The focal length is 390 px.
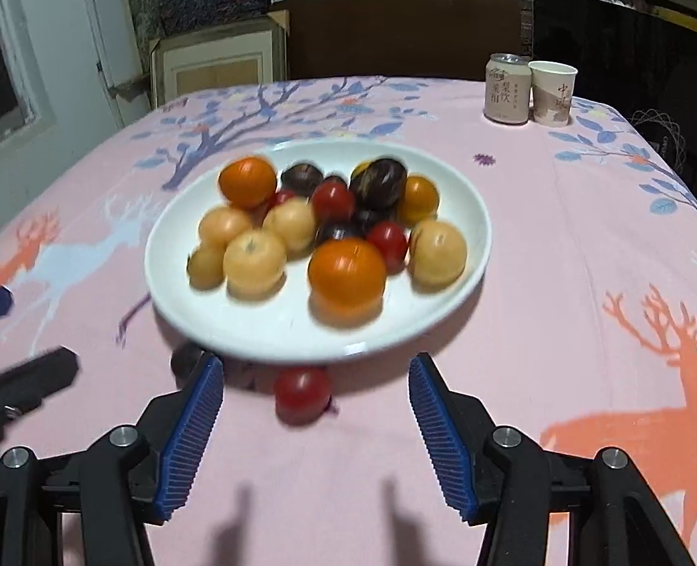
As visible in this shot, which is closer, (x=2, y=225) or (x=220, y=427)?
(x=220, y=427)

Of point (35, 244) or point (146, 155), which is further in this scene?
point (146, 155)

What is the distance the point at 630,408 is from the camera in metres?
0.180

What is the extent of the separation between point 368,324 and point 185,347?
0.362ft

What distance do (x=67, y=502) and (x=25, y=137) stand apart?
1518 mm

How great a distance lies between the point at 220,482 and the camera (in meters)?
0.176

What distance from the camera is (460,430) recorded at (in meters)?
0.083

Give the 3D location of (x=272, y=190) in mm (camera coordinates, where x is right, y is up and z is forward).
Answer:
(-58, 71, 291)

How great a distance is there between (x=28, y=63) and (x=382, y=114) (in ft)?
4.441

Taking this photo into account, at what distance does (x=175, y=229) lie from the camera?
11.68 inches

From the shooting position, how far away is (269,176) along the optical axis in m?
0.284

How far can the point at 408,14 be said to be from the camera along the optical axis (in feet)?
3.534

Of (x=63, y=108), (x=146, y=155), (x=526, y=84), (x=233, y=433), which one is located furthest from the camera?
(x=63, y=108)

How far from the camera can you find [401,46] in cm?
115.1

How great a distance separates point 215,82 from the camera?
52.06 inches

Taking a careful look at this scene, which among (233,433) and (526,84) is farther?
(526,84)

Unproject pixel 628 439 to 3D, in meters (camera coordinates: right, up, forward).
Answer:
(0.160, -0.090, 0.167)

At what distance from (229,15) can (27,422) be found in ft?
5.372

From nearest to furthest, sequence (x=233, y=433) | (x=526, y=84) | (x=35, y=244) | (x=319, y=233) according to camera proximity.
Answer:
(x=233, y=433), (x=319, y=233), (x=35, y=244), (x=526, y=84)

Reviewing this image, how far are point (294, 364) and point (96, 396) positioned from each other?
14.0cm

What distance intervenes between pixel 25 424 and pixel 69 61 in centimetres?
149.3

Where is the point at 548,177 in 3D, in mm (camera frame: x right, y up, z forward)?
(212, 107, 364)

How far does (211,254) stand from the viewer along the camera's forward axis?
26.3 centimetres
